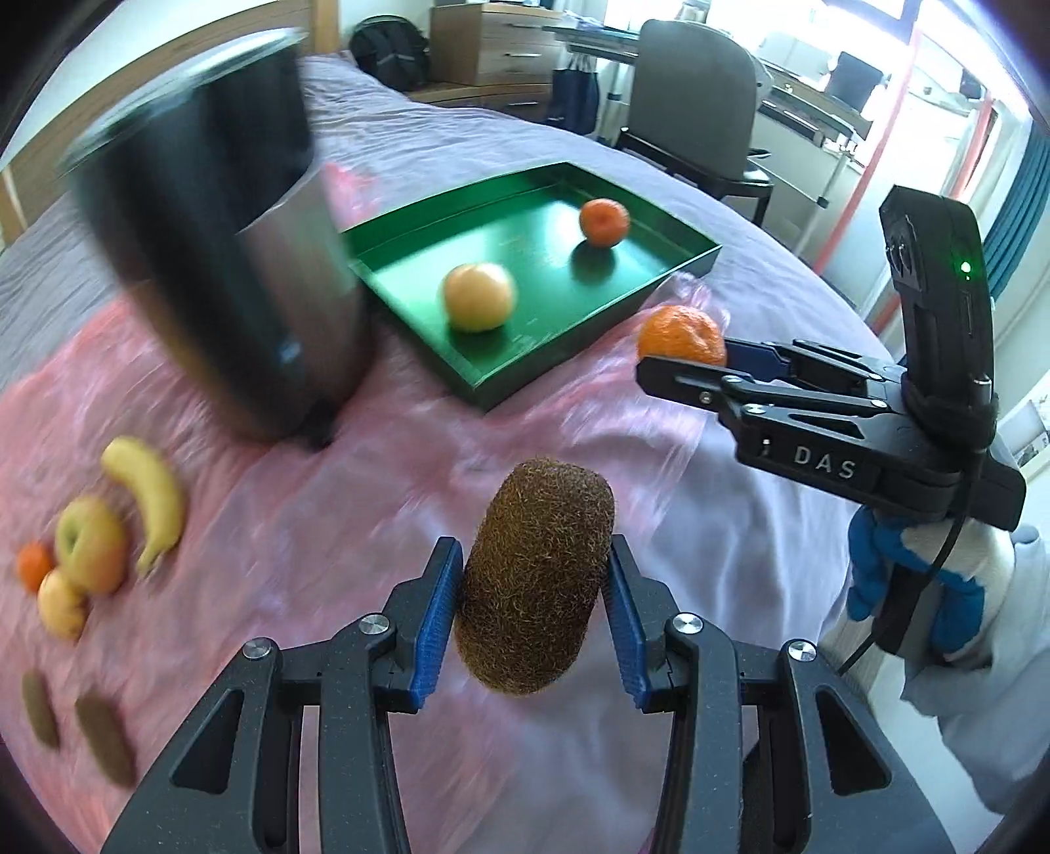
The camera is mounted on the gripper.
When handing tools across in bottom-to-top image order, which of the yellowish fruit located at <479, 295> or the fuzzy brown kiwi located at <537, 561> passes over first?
the fuzzy brown kiwi
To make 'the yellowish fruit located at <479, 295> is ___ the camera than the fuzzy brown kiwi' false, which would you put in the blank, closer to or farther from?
closer to
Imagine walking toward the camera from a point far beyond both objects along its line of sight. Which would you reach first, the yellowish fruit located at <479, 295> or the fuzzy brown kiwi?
the yellowish fruit
